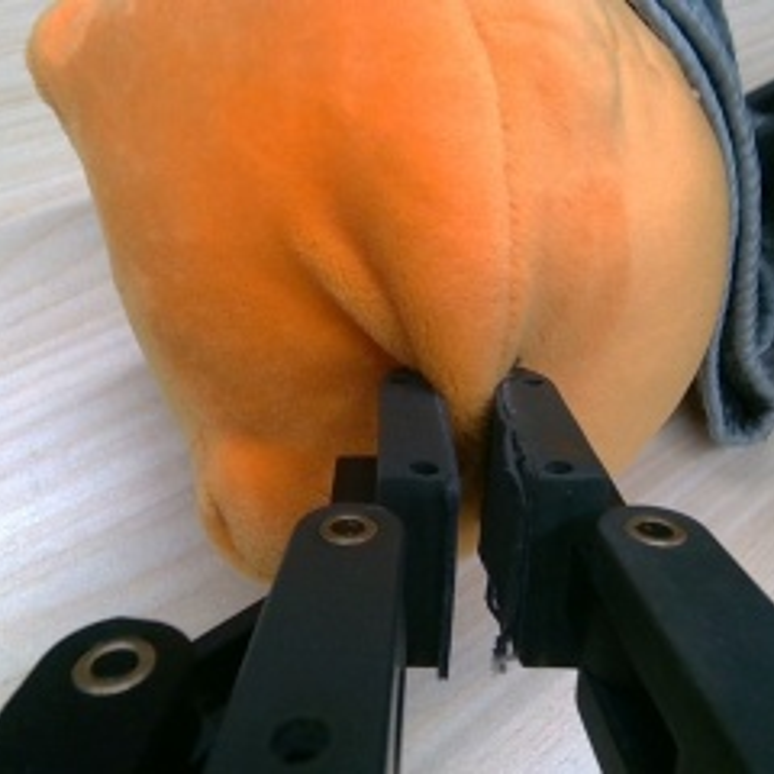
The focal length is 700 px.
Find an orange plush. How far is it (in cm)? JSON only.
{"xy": [391, 208], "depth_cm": 8.7}
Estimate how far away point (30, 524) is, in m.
0.156
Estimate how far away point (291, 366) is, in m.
0.101
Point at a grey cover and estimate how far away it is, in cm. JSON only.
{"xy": [749, 304], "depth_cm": 17.4}
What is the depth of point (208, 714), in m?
0.064
